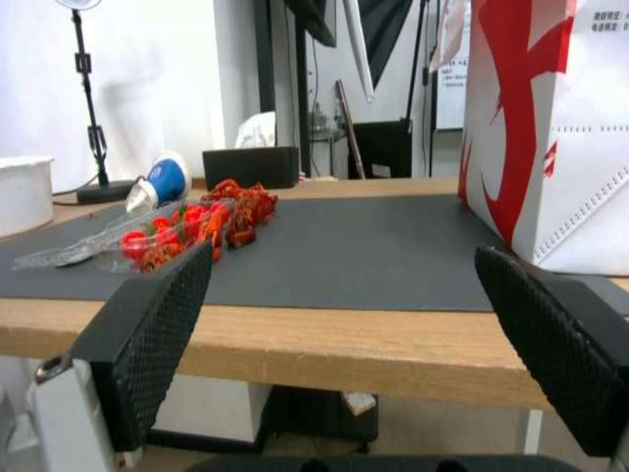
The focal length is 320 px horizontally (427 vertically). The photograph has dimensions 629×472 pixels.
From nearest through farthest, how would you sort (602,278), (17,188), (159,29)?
1. (602,278)
2. (17,188)
3. (159,29)

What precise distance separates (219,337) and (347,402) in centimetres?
111.3

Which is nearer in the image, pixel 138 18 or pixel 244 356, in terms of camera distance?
pixel 244 356

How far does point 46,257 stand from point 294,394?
1.058 metres

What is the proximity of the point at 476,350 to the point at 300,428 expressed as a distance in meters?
1.102

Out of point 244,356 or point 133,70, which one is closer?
point 244,356

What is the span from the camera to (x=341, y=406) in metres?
1.241

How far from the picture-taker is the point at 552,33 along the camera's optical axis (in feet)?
0.856

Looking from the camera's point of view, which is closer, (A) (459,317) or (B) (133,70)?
(A) (459,317)

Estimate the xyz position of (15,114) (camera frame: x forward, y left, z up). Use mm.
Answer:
(1030, 978, 296)

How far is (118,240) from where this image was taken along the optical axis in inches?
14.32

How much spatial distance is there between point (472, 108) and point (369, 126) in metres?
2.407

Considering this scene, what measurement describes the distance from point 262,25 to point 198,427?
1075 millimetres

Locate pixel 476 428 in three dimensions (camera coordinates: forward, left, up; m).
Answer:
(1.204, -0.610, -0.551)

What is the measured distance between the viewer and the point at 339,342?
8.67 inches

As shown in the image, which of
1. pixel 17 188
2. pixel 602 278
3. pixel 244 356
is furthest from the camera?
pixel 17 188

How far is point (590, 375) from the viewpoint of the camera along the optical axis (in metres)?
0.072

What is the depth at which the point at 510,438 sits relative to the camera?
116.4 centimetres

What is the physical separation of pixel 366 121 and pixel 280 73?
1.686 meters

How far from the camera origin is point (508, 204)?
13.29 inches

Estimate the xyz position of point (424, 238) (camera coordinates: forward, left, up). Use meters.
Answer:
(0.392, -0.134, -0.003)

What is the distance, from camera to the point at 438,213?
491 mm

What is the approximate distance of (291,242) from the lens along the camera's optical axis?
0.418 m
